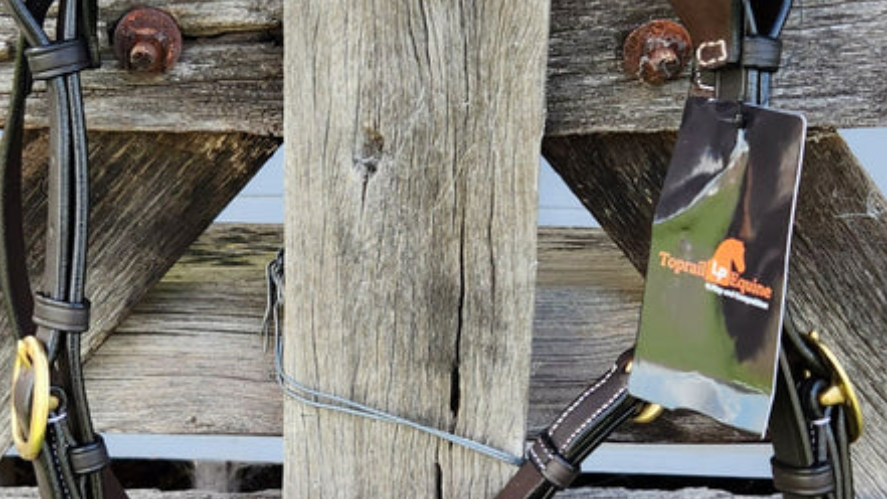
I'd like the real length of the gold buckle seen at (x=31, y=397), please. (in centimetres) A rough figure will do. 5 cm
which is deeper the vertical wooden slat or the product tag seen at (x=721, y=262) The vertical wooden slat
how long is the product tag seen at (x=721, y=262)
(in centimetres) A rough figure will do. 12 cm
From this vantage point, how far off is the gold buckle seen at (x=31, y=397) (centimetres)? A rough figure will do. 64 cm
